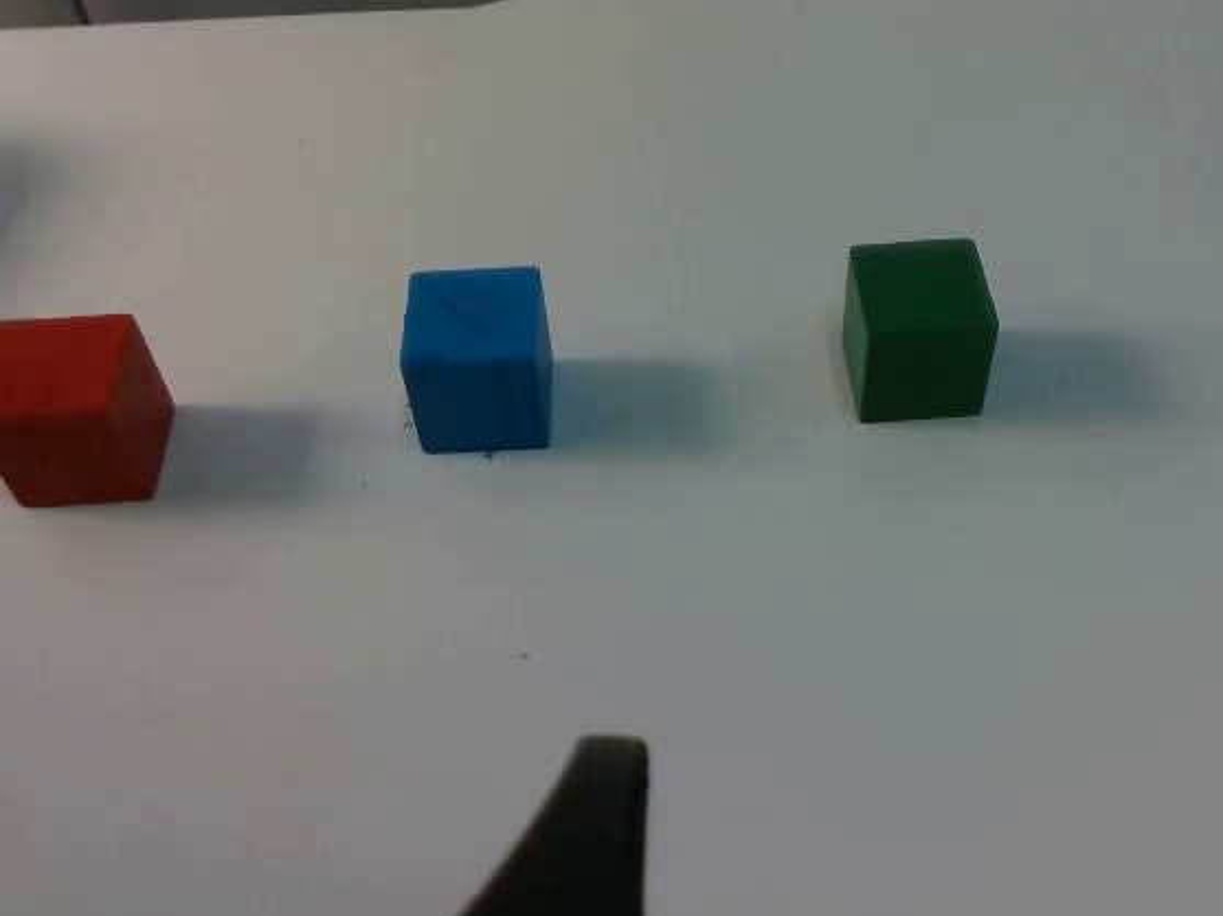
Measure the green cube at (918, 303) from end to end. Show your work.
True size ≈ 6.8 cm
Endpoints: (915, 242), (926, 418)
Size in the image = √((926 − 915)² + (418 − 242)²) = 176 px
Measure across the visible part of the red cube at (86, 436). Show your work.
True size ≈ 6.9 cm
Endpoints: (86, 317), (86, 504)
Size in the image = 504 − 317 = 187 px
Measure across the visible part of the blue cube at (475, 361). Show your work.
True size ≈ 6.9 cm
Endpoints: (471, 268), (480, 451)
Size in the image = √((480 − 471)² + (451 − 268)²) = 183 px
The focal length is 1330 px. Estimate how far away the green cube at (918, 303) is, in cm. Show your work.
Distance from the camera = focal length × true size / size in the image = 1330 × 6.8 / 176 = 51.4 cm
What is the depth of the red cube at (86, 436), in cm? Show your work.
Distance from the camera = focal length × true size / size in the image = 1330 × 6.9 / 187 = 49.1 cm
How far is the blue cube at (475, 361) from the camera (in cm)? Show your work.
Distance from the camera = focal length × true size / size in the image = 1330 × 6.9 / 183 = 50.1 cm
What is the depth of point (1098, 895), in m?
0.397
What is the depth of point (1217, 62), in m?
0.676
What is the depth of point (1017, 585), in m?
0.471
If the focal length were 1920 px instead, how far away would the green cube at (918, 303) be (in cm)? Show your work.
Distance from the camera = focal length × true size / size in the image = 1920 × 6.8 / 176 = 74.2 cm
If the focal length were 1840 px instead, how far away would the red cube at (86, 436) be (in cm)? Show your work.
Distance from the camera = focal length × true size / size in the image = 1840 × 6.9 / 187 = 67.9 cm
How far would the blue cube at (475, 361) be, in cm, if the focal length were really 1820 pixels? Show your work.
Distance from the camera = focal length × true size / size in the image = 1820 × 6.9 / 183 = 68.6 cm
